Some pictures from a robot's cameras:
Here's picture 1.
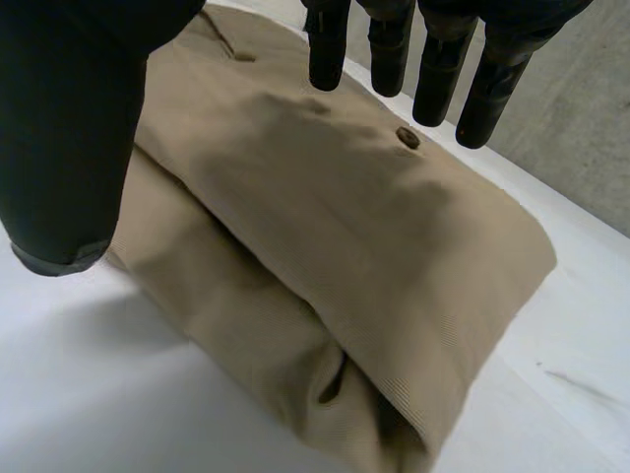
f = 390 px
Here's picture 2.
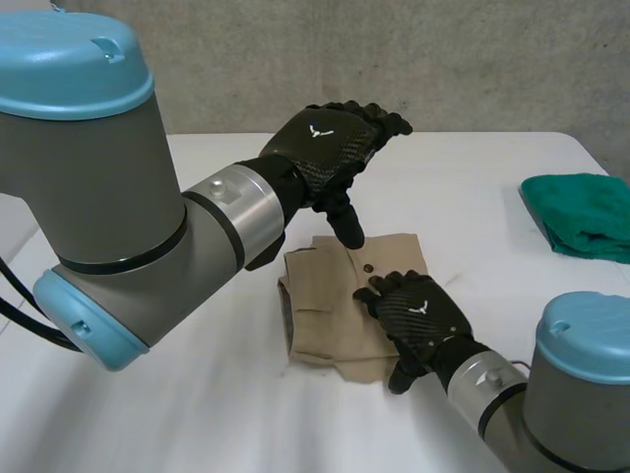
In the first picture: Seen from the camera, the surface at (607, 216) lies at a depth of 594 mm.
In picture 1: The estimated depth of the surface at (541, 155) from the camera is 643 mm.
